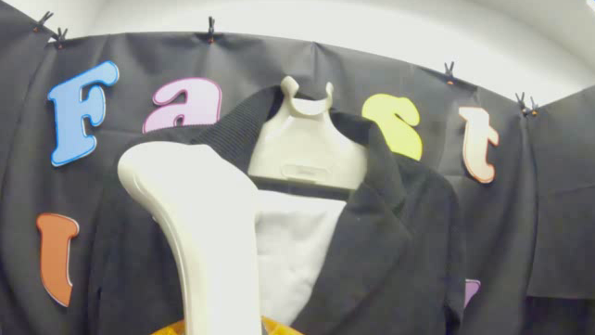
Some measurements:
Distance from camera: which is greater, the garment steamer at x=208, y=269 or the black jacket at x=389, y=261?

The black jacket

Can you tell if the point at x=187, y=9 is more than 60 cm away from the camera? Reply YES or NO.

YES

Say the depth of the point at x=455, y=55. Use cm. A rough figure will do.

117 cm

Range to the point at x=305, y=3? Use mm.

1295 mm

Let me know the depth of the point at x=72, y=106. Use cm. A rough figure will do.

70 cm

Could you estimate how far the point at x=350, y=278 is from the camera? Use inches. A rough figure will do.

9 in

